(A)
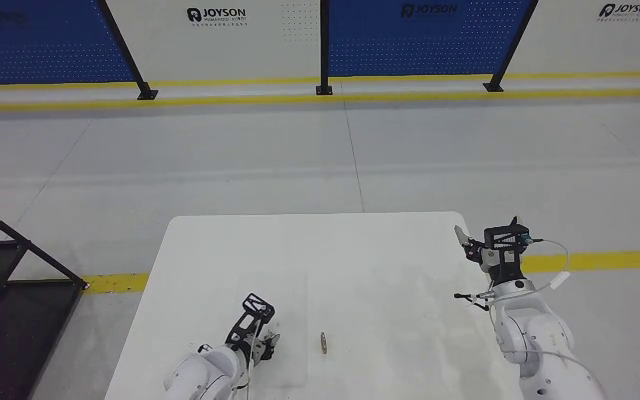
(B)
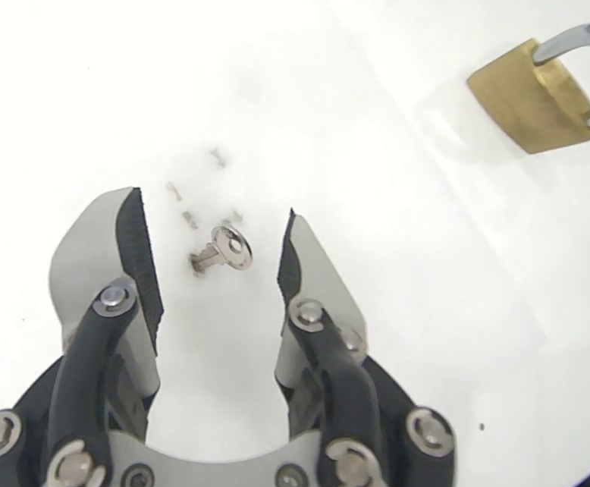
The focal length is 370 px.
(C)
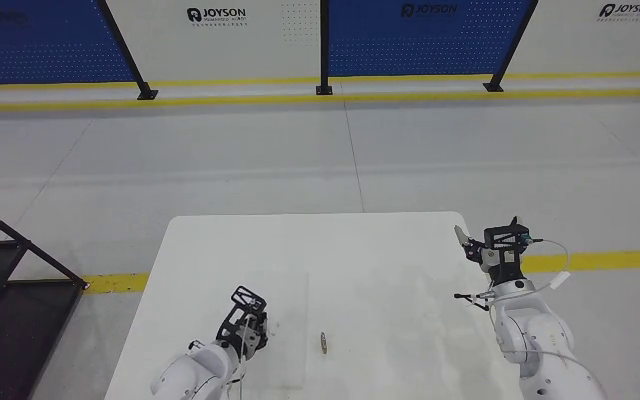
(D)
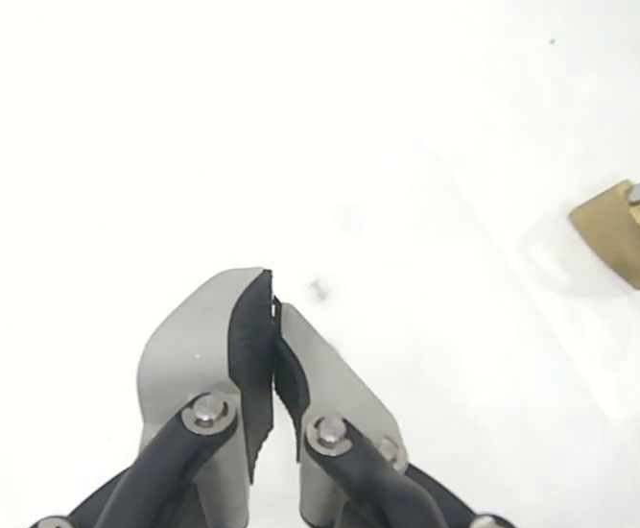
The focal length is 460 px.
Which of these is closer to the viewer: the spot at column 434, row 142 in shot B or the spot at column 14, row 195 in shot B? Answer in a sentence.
Weighing the spot at column 434, row 142 in shot B against the spot at column 14, row 195 in shot B for camera distance, the nearer is the spot at column 14, row 195 in shot B.
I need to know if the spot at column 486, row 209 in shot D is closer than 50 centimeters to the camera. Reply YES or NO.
YES
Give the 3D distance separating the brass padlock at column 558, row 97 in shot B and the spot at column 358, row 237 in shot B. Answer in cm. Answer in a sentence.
The vector from the brass padlock at column 558, row 97 in shot B to the spot at column 358, row 237 in shot B has a length of 8.8 centimeters.
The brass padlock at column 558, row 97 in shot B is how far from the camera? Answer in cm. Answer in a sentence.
The image puts the brass padlock at column 558, row 97 in shot B at a depth of 14.3 centimeters.
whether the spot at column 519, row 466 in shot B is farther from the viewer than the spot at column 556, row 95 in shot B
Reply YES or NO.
YES
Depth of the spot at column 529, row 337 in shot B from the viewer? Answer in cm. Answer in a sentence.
The estimated depth of the spot at column 529, row 337 in shot B from the camera is 17.9 centimeters.
